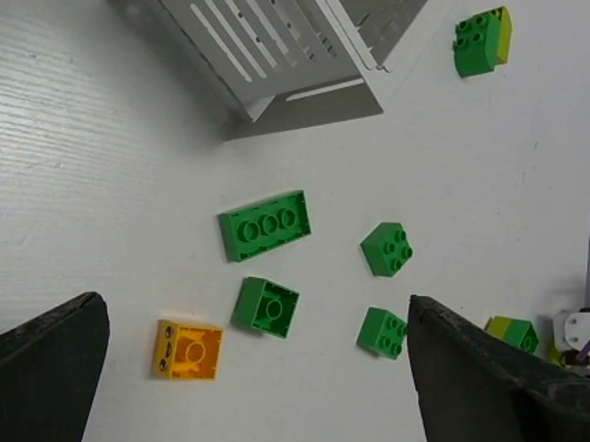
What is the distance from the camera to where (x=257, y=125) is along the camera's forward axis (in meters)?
0.33

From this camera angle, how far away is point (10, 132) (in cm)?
26.2

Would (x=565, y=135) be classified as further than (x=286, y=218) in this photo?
Yes

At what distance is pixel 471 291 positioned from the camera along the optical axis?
53.8 centimetres

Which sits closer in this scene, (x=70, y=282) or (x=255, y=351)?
(x=70, y=282)

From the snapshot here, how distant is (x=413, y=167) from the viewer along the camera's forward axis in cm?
47.2

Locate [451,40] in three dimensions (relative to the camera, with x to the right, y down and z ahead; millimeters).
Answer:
(143, -164, 505)

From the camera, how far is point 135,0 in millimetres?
303

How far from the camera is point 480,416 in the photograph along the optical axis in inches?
3.74

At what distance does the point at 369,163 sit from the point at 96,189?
0.22m

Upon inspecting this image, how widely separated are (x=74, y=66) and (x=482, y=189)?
0.40 m

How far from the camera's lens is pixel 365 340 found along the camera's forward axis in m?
0.43

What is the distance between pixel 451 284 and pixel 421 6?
31.3cm

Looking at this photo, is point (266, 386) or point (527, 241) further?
point (527, 241)

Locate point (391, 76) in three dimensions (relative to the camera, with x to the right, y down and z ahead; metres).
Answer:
(0.043, -0.065, 0.249)

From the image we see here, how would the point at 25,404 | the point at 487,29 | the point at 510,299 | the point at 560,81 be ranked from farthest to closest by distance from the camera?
the point at 560,81 > the point at 510,299 > the point at 487,29 > the point at 25,404

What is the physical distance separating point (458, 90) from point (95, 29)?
343 mm

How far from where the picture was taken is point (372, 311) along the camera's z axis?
1.427ft

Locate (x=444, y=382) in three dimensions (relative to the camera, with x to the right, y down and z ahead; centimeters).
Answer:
(3.2, 3.4, 11.4)

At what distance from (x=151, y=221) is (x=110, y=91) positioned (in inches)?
2.95

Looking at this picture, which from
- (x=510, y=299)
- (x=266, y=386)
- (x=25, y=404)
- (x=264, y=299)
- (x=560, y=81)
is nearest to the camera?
(x=25, y=404)

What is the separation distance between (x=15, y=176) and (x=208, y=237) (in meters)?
0.12

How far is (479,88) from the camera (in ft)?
1.76
